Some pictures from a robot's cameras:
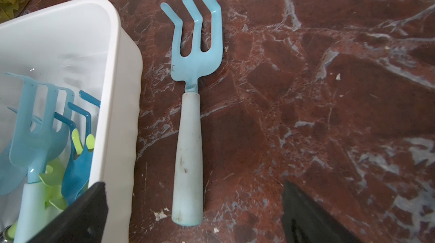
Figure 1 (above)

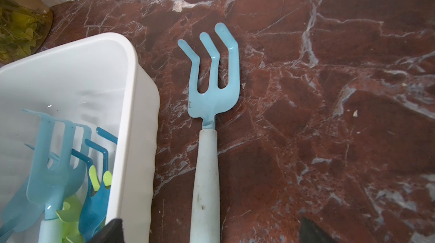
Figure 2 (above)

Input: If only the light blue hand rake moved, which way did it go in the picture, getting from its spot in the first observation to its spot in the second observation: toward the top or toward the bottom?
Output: toward the bottom
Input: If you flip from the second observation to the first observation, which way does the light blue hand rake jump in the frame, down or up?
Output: up
